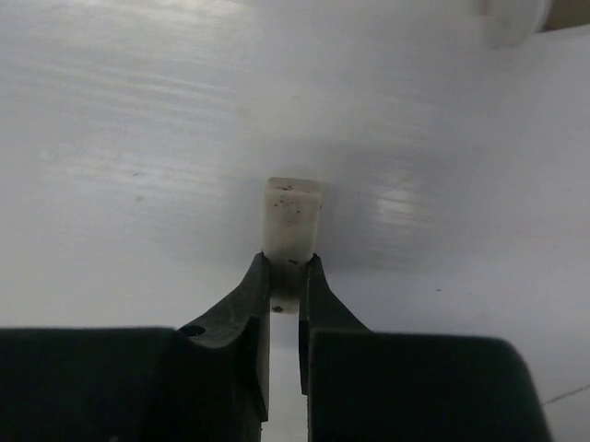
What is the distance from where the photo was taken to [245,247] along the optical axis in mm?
146

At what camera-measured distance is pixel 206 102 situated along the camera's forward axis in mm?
118

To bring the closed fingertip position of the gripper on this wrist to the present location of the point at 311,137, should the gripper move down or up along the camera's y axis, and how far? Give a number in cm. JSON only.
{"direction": "up", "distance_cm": 4.7}

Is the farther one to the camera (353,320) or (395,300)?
(395,300)

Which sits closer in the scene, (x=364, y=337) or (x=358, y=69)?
(x=364, y=337)

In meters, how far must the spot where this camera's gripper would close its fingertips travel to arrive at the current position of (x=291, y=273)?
0.012

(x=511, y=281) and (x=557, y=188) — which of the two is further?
(x=511, y=281)

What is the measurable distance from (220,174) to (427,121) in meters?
0.074

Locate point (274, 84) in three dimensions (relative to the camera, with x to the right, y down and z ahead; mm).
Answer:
(-9, -43, 116)

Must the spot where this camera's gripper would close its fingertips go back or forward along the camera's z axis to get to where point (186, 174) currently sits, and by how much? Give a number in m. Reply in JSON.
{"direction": "back", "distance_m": 0.019}

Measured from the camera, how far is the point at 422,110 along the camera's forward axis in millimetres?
121

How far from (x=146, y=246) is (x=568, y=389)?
0.230 metres

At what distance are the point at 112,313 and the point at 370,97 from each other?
14.2cm

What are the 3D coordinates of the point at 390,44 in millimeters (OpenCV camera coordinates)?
(27, -54, 111)

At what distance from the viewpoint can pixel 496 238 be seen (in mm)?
147

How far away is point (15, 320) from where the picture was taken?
0.161 meters

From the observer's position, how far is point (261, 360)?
0.262ft

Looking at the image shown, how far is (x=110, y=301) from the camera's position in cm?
15.7

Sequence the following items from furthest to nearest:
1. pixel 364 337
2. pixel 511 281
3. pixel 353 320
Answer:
pixel 511 281, pixel 353 320, pixel 364 337

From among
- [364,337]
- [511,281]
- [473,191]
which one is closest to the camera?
[364,337]

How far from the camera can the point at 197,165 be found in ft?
0.422

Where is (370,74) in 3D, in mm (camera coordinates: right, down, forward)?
(21, -46, 115)

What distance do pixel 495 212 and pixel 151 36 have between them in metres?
0.136

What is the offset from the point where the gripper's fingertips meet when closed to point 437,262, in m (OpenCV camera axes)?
(0.062, 0.000, 0.003)

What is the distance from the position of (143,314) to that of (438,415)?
15.8cm

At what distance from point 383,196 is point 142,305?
0.114 m

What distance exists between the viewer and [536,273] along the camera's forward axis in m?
0.156
